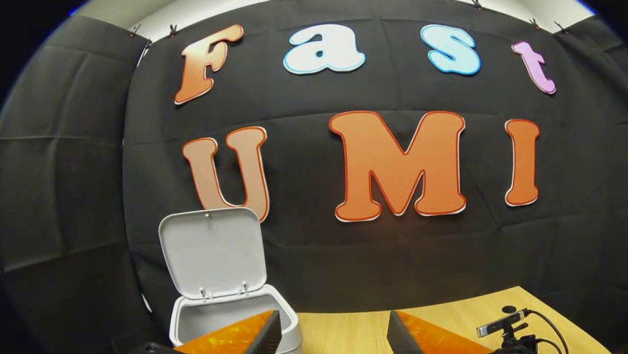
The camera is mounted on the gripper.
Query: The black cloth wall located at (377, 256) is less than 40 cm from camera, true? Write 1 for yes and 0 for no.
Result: 0
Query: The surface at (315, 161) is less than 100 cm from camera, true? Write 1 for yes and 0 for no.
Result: 1
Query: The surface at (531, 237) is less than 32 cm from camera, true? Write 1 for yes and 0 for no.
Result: 0
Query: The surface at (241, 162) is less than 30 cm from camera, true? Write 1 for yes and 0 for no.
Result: 0
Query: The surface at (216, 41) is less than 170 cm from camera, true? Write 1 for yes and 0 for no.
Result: 1
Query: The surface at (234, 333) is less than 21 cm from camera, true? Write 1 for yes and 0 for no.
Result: 1
